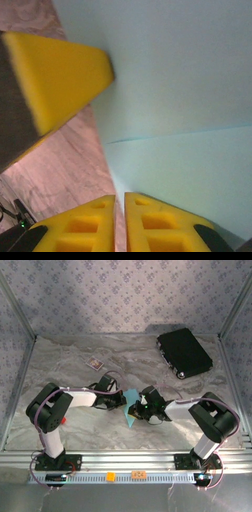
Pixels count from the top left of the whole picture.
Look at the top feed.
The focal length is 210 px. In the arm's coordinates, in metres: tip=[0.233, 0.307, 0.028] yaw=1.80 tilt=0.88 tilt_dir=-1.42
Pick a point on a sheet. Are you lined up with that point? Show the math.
Sheet: at (186, 78)
Where the gripper would land if it went straight down: (140, 191)
Gap right in the image ≈ 0.019 m
Gap up in the image ≈ 0.057 m
Image right, in the arm's axes = (cos(yaw), sin(yaw)) = (cos(1.80), sin(1.80)) = (-0.227, 0.974)
Image up, in the arm's axes = (-sin(yaw), cos(yaw)) = (-0.974, -0.227)
Move = gap right × image right + gap up × image up = 0.019 × (-0.227, 0.974) + 0.057 × (-0.974, -0.227) = (-0.060, 0.006) m
New position = tip + move = (0.233, 0.307) + (-0.060, 0.006) = (0.173, 0.313) m
Length of the move = √((-0.060)² + 0.006²) = 0.060 m
Lined up (within 0.02 m)? 0.060 ≥ 0.02, so no
